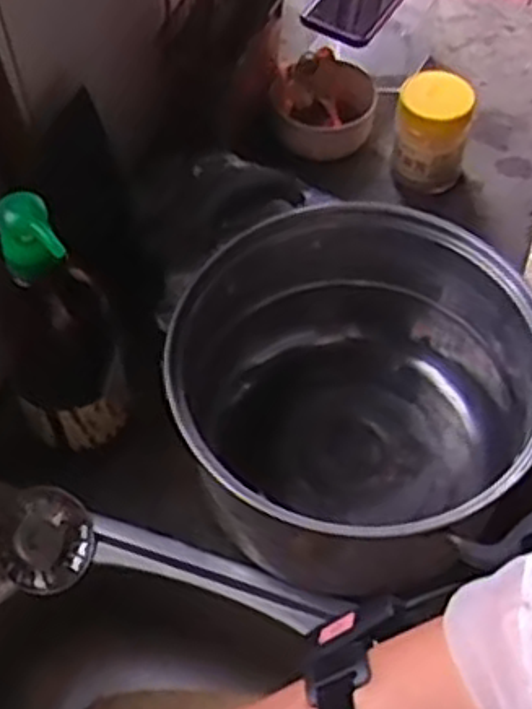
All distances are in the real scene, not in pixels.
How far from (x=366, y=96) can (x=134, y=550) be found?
0.566 m

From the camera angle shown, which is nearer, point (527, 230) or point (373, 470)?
point (373, 470)

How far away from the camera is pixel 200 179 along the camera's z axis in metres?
0.880

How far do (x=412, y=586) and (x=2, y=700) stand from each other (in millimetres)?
348

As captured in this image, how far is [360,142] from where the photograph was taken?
3.199ft

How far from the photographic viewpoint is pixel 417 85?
35.32 inches

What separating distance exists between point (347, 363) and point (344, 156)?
0.266 m

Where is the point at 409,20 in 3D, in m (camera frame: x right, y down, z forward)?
(0.183, -0.426, 1.160)

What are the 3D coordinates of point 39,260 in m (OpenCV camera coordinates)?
(-0.148, -0.062, 0.605)

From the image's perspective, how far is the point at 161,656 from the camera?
768 mm

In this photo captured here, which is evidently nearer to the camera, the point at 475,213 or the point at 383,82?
the point at 475,213

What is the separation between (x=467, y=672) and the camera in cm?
41.9

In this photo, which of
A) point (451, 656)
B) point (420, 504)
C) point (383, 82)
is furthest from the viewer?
point (383, 82)

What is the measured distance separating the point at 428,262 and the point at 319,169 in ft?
0.855

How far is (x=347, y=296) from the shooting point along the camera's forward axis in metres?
0.791

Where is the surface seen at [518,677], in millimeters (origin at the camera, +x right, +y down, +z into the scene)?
(111, 142, 403)

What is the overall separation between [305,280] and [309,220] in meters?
0.075

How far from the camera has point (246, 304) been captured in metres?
0.790

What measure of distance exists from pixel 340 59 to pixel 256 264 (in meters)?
0.383

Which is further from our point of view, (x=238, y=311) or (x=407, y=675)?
(x=238, y=311)

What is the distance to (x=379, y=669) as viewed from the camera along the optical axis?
1.517ft

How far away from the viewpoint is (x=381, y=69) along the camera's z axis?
106.1cm

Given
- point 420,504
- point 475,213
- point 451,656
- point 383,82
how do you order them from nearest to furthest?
point 451,656 < point 420,504 < point 475,213 < point 383,82
